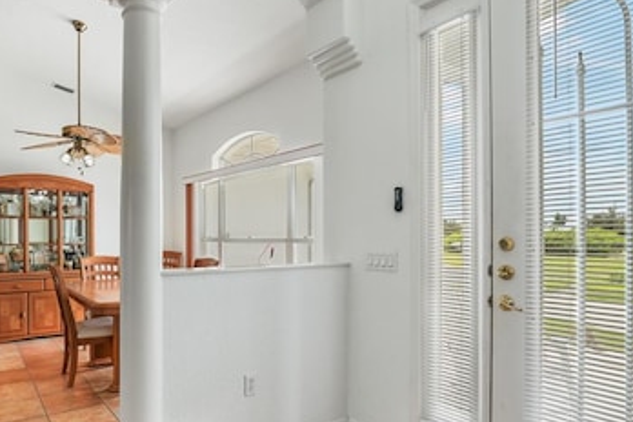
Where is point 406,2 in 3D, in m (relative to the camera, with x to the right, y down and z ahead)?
(0.41, -1.07, 2.50)

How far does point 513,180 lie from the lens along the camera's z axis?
2.11 m

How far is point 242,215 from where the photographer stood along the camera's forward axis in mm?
5452

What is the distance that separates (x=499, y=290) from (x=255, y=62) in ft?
10.6

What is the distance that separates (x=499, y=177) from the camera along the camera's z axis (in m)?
2.14

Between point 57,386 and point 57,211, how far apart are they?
2491 millimetres

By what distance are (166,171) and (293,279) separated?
15.8 ft

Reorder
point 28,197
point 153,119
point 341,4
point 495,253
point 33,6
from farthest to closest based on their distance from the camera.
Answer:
1. point 28,197
2. point 33,6
3. point 341,4
4. point 495,253
5. point 153,119

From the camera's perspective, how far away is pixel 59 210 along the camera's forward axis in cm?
474

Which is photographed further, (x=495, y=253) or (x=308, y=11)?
(x=308, y=11)

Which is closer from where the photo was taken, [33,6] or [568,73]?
[568,73]

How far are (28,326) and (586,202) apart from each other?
5051 millimetres

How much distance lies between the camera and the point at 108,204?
17.7 ft

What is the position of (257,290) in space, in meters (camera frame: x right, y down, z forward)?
(-0.34, 0.42, 2.28)

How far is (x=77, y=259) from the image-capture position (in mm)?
4875

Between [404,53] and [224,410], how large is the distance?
6.75 feet

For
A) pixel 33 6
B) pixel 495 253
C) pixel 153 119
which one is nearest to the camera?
pixel 153 119

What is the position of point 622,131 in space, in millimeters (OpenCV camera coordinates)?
(1052, -276, 1903)

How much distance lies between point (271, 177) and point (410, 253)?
9.27 ft

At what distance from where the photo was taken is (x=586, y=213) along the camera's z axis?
197 cm

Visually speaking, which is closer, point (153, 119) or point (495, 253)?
point (153, 119)

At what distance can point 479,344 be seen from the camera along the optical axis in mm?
2217

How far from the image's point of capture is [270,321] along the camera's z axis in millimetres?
2328
